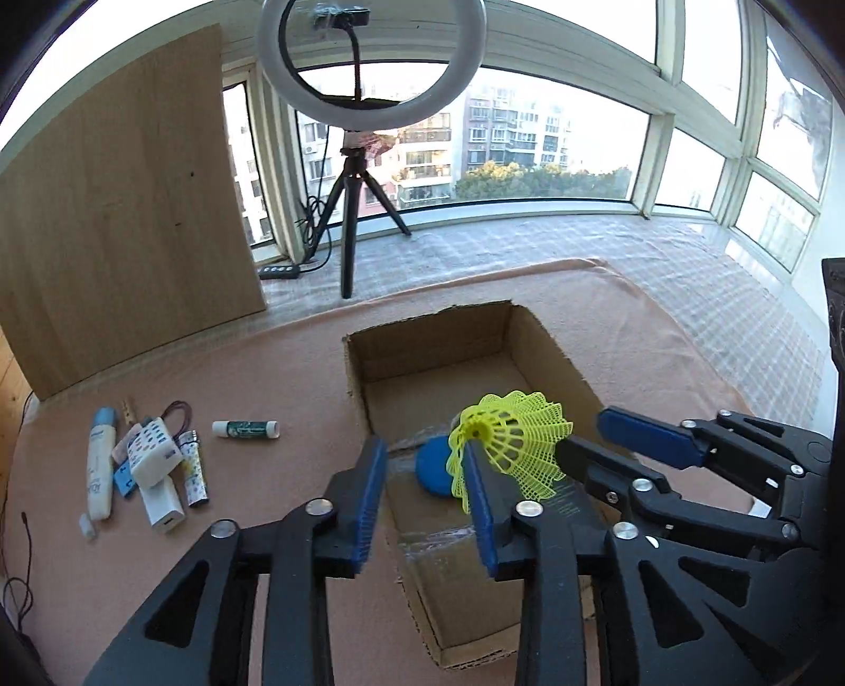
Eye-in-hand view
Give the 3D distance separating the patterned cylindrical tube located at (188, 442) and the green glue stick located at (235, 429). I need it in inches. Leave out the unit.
2.4

